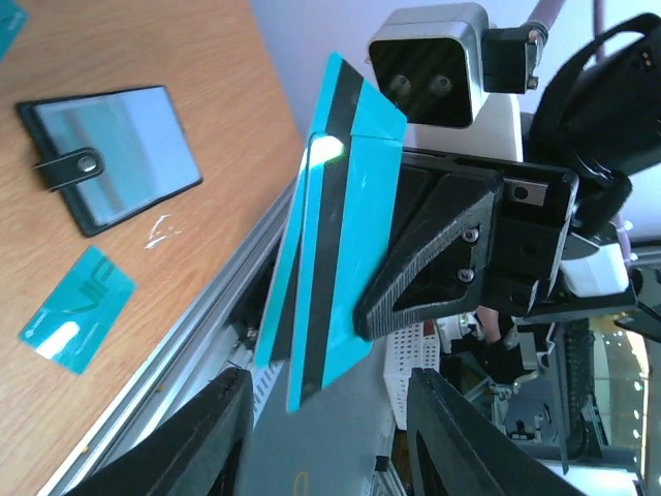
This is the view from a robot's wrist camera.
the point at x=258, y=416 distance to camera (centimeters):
47.0
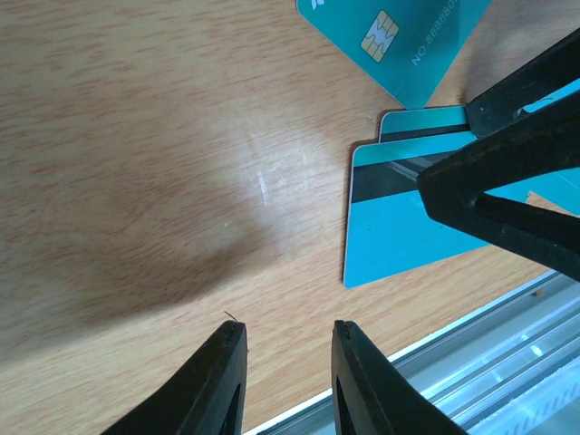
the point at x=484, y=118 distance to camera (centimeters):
11.9
